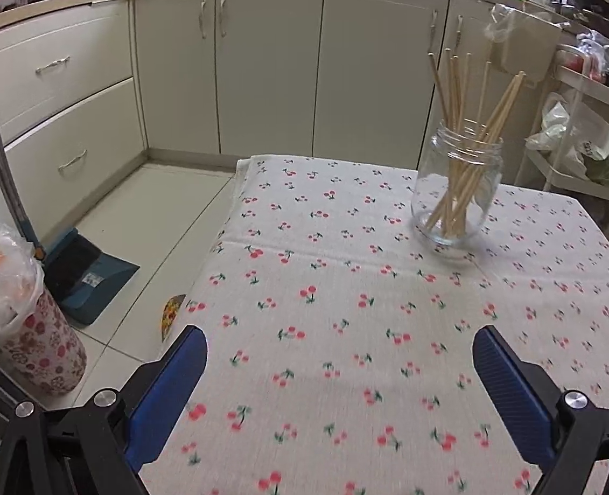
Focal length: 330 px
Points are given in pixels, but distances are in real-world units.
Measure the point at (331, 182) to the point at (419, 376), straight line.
268 mm.

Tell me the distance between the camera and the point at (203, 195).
1172 mm.

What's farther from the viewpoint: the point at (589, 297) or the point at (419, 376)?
The point at (589, 297).

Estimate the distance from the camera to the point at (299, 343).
236 mm.

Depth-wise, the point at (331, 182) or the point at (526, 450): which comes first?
The point at (526, 450).

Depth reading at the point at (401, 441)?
177 mm.

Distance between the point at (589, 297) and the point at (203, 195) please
1165 mm.

